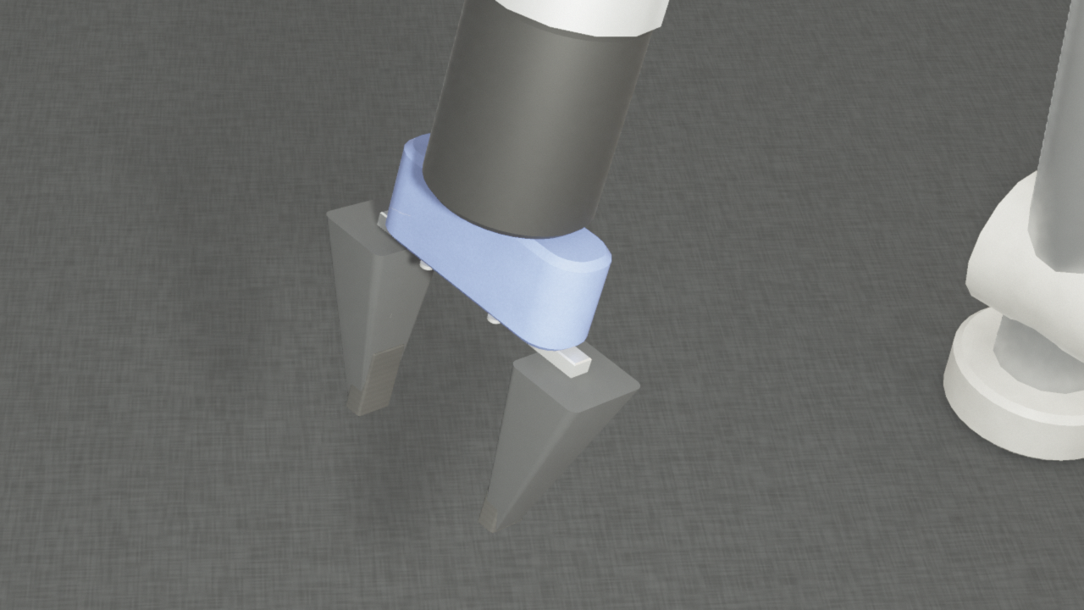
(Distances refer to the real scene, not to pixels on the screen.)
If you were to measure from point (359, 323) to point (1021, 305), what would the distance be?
519 millimetres

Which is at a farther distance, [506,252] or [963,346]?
[963,346]

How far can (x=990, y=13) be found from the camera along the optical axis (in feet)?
4.99

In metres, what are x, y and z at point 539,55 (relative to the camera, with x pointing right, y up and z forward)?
(-0.001, 0.074, 0.584)

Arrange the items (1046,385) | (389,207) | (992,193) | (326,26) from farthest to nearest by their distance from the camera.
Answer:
(326,26)
(992,193)
(1046,385)
(389,207)

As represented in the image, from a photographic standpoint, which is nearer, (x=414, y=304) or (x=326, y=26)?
(x=414, y=304)

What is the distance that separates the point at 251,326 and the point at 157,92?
0.840 feet

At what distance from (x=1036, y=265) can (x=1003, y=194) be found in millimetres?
266

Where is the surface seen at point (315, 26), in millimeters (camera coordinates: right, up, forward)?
(-165, 202, 1421)

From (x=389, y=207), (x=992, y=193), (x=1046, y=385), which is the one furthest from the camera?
(x=992, y=193)

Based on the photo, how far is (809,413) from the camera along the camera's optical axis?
1142 millimetres

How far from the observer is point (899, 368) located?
3.873 ft

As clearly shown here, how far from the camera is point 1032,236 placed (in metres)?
1.07

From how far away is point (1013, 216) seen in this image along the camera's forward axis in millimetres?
1086

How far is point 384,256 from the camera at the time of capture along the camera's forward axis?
0.67 metres

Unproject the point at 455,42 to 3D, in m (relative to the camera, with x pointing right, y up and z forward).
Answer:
(-0.027, 0.082, 0.610)

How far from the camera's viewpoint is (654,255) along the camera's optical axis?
1.25 m

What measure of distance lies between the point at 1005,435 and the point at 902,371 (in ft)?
0.27

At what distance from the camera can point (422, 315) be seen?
118.0cm

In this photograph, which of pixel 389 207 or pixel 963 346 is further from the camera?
pixel 963 346

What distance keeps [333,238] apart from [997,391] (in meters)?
0.55

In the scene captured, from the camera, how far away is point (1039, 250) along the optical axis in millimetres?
1071

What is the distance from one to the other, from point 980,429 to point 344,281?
55.4cm
